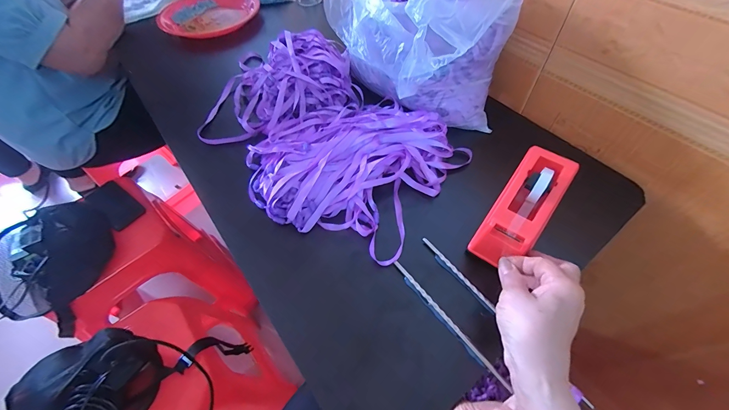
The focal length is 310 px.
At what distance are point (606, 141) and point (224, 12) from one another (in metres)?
0.906

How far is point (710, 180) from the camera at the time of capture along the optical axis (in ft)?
1.297

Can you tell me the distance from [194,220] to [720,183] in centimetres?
148.5

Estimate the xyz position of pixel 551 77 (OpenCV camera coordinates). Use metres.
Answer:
(0.290, -0.198, 0.485)

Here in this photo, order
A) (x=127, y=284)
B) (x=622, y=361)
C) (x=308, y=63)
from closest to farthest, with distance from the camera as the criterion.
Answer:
(x=308, y=63), (x=622, y=361), (x=127, y=284)

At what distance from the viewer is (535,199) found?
35.0 centimetres

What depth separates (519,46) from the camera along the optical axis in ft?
1.631

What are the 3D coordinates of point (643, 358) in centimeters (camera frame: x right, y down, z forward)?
(56.0, 30.8, 62.6)

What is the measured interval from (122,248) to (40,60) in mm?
435

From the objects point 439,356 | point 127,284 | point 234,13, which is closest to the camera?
point 439,356

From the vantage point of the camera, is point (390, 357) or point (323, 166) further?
point (323, 166)

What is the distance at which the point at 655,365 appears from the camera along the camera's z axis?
0.617 m

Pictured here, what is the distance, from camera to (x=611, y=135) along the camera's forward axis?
459 millimetres

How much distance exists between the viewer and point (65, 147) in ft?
2.724

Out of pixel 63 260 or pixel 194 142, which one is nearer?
pixel 194 142

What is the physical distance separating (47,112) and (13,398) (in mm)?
635

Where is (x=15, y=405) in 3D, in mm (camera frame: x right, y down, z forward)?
(-581, 334, 520)

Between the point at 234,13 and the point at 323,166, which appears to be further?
the point at 234,13

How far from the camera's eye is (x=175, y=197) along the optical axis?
123.8cm

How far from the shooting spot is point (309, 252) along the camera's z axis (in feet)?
1.332

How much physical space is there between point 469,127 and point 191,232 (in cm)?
118.8

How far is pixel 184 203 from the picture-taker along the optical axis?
49.65 inches

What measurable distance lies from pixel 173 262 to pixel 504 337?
80.4 centimetres
